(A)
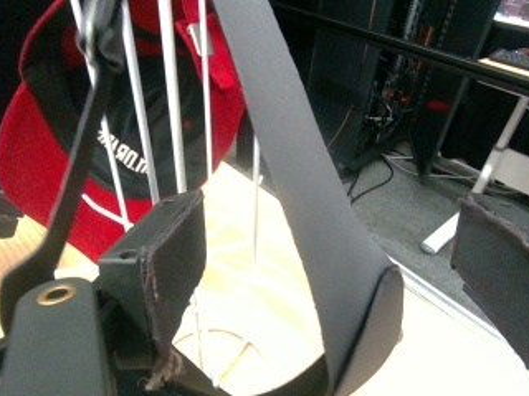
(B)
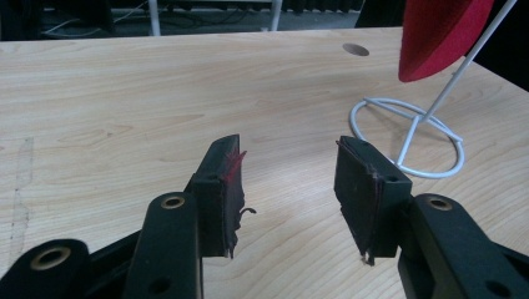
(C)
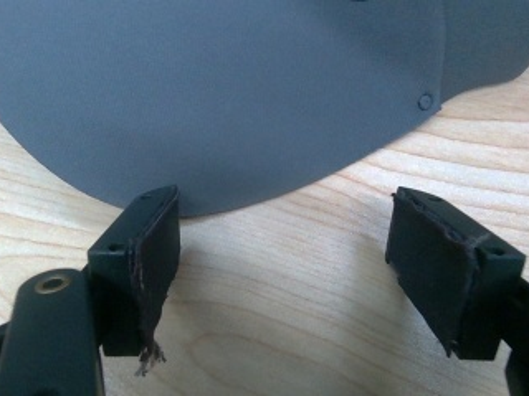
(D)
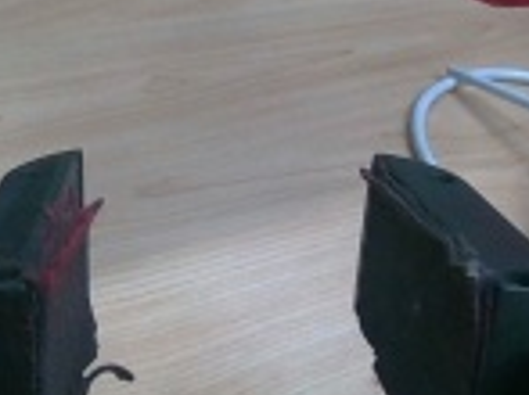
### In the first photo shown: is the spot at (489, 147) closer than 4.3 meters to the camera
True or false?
true

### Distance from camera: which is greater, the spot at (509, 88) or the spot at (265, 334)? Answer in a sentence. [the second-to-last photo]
Of the spot at (509, 88) and the spot at (265, 334), the one with the larger depth is the spot at (509, 88).

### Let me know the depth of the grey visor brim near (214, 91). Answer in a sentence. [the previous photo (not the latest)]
In camera coordinates, the grey visor brim near (214, 91) has a depth of 0.1 meters.

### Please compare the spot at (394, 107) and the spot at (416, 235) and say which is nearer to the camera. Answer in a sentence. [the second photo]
Comparing the spot at (394, 107) and the spot at (416, 235), the smaller distance from the camera belongs to the spot at (416, 235).

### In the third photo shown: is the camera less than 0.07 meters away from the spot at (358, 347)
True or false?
false

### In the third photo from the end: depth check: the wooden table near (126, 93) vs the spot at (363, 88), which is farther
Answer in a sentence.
In terms of distance to the camera, between the wooden table near (126, 93) and the spot at (363, 88) the larger belongs to the spot at (363, 88).

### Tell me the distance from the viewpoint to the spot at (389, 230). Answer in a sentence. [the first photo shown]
Seen from the camera, the spot at (389, 230) lies at a depth of 1.5 meters.

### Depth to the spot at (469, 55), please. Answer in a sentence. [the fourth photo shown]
Looking through the camera, the spot at (469, 55) is about 0.4 meters away.

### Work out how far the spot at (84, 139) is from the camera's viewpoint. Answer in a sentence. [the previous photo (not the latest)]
Along the camera's viewing axis, the spot at (84, 139) is 0.1 meters out.

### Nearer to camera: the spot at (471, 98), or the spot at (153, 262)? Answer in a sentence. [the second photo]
Measured from the camera, the closer of the spot at (471, 98) and the spot at (153, 262) is the spot at (153, 262).

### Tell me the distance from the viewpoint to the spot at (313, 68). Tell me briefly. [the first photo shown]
The depth of the spot at (313, 68) is 1.6 meters.

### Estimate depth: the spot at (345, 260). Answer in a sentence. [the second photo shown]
Measured from the camera, the spot at (345, 260) is 0.2 meters away.

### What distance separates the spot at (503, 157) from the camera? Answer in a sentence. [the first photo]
Looking through the camera, the spot at (503, 157) is about 1.4 meters away.

